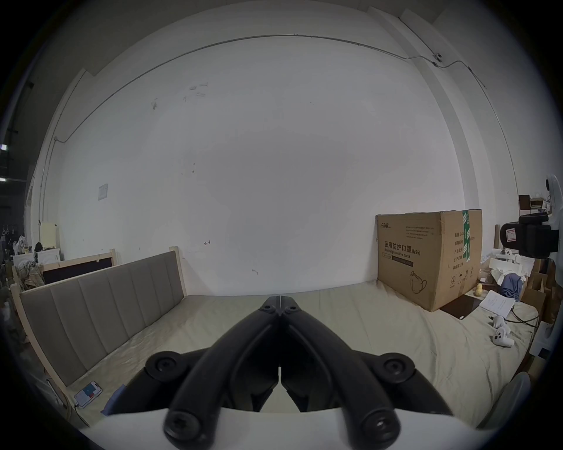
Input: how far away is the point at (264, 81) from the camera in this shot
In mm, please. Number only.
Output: 1102
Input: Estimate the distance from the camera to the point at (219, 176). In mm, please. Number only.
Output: 1117
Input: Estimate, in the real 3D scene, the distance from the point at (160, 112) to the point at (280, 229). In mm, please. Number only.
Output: 1637
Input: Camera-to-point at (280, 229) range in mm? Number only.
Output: 1130
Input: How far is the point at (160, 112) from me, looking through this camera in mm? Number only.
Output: 1090
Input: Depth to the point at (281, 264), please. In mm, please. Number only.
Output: 1133
